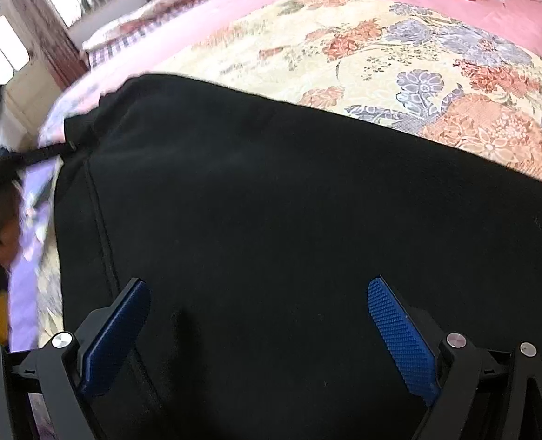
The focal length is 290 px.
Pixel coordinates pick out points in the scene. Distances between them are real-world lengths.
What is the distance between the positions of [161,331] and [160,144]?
152 millimetres

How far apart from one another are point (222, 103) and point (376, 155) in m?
0.137

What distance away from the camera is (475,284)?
4.04 inches

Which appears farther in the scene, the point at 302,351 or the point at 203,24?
the point at 203,24

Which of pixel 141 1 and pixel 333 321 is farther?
pixel 141 1

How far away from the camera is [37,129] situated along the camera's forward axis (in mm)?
2850

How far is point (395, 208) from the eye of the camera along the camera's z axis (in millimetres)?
134

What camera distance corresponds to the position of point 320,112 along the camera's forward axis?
18.1 centimetres

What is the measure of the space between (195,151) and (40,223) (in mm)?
522

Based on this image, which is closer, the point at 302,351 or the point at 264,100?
the point at 302,351

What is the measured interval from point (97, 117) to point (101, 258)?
0.768 ft

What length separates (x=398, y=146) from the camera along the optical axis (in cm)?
14.9

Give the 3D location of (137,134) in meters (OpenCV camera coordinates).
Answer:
(-0.126, -0.080, 0.241)

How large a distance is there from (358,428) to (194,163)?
181 mm

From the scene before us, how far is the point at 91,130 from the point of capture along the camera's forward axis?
0.931 ft

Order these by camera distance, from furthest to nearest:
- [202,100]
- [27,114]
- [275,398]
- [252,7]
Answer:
[27,114]
[252,7]
[202,100]
[275,398]

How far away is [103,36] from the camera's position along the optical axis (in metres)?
1.966

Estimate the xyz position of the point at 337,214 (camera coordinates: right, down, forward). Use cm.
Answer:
(3.3, -0.3, 14.1)

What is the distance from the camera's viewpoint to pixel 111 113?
29.2 cm

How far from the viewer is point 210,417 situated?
101 millimetres

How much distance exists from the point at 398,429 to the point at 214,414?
0.077m

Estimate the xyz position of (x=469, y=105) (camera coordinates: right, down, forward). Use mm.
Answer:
(159, -87, 173)

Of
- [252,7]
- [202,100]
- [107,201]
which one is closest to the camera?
[107,201]
